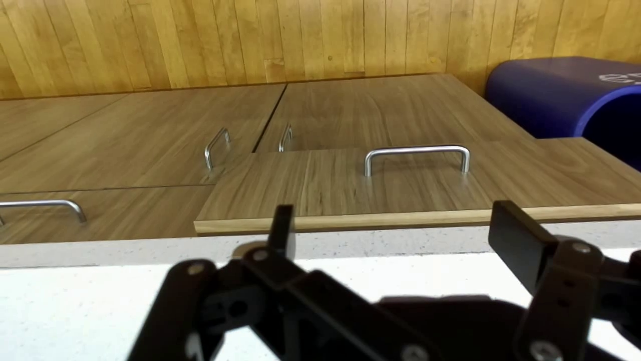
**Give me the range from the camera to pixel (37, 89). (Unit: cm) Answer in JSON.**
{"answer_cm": 110.8}

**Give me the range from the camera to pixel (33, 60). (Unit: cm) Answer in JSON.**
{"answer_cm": 107.1}

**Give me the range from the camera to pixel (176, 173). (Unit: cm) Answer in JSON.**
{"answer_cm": 52.8}

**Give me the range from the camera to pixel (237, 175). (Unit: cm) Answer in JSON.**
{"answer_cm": 41.8}

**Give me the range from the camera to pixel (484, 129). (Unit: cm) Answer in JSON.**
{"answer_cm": 60.4}

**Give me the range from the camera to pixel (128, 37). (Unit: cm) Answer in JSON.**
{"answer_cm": 102.9}

